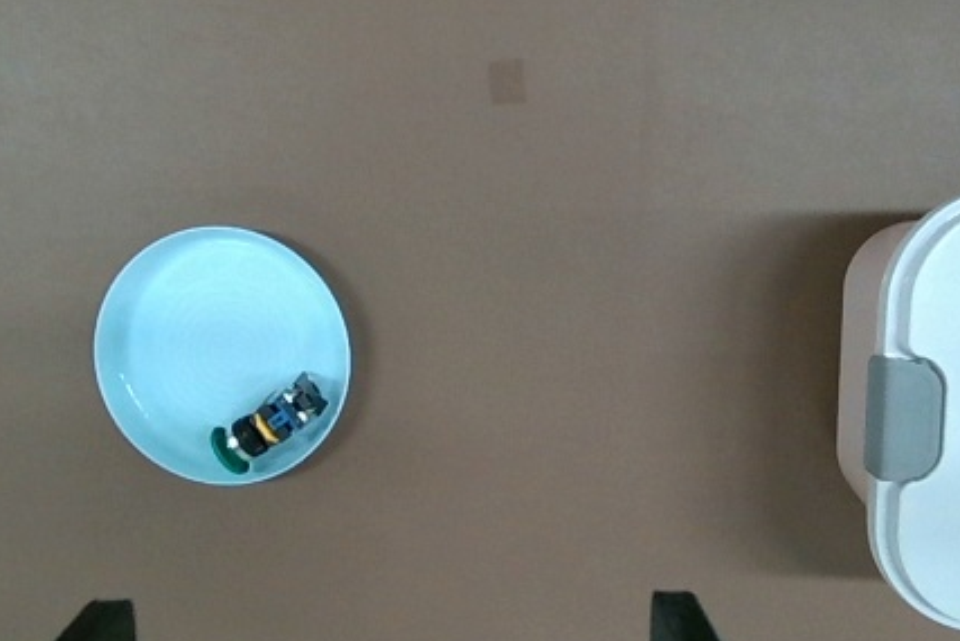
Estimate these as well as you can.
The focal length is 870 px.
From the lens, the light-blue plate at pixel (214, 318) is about 62.6 cm away.
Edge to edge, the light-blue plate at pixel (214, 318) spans 18.3 cm.
